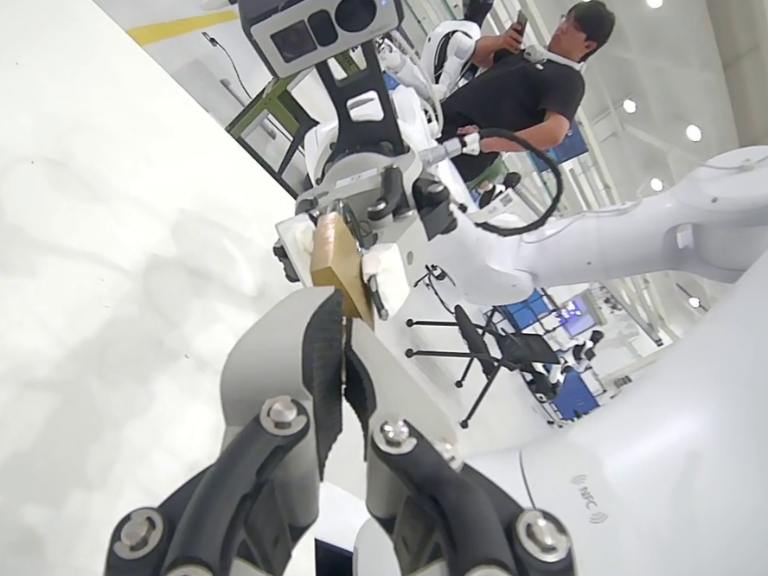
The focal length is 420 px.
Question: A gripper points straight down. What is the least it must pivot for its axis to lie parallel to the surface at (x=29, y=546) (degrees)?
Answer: 90 deg

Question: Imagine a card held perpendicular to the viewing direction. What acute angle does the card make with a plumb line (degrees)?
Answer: 15 deg

